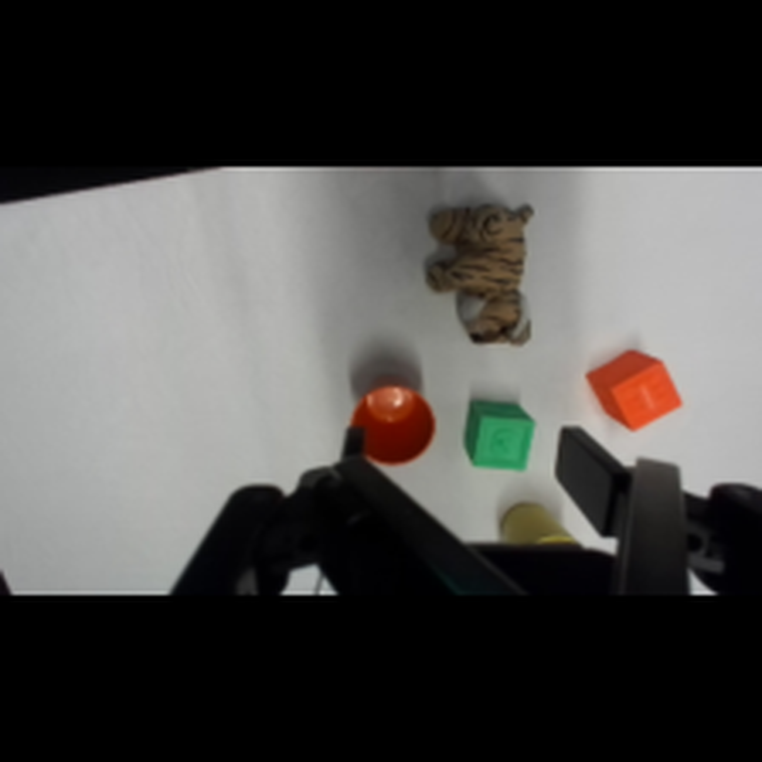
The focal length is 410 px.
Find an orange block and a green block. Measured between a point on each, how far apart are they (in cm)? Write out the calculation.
Orange block: at (637, 389), depth ≈ 40.7 cm
Green block: at (498, 433), depth ≈ 42.1 cm
Gap in the image plane ≈ 14.1 cm
Depth gap = 42.1 - 40.7 = 1.4 cm
Straight-line distance = sqrt(gap in the image plane^2 + depth gap^2) = sqrt(14.1^2 + 1.4^2) = 14.2 cm
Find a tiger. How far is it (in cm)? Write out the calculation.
Position in the image: (488, 267)
Edges: (478, 340), (481, 208)
Size in the image = sqrt((481 - 478)^2 + (340 - 208)^2) = 132 px
Actual size ≈ 12.1 cm
Depth = focal length * actual size / size in the image = 410 * 12.1 / 132 = 37.6 cm
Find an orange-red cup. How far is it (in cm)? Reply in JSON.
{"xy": [399, 423], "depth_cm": 45.1}
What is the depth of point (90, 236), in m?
0.412
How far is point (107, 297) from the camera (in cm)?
42.9
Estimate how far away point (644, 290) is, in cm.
43.0
